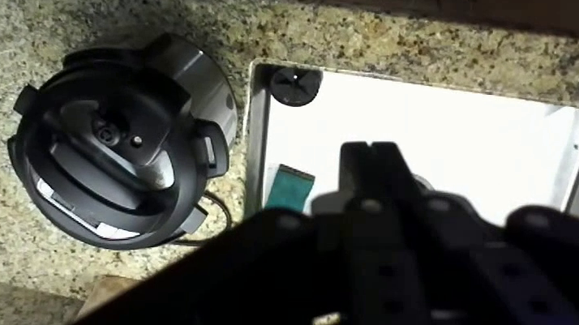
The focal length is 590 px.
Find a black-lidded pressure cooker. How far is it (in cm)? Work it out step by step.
Location: (119, 143)
Endpoints: (106, 47), (144, 247)
Span in pixels = sqrt((144 - 106)^2 + (247 - 47)^2) = 204 px
Physical span: about 23.7 cm
Depth = focal length * physical span / span in pixels = 590 * 23.7 / 204 = 68.5 cm
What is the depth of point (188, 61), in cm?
76.4
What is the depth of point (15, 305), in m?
1.082
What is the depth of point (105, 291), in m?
1.043
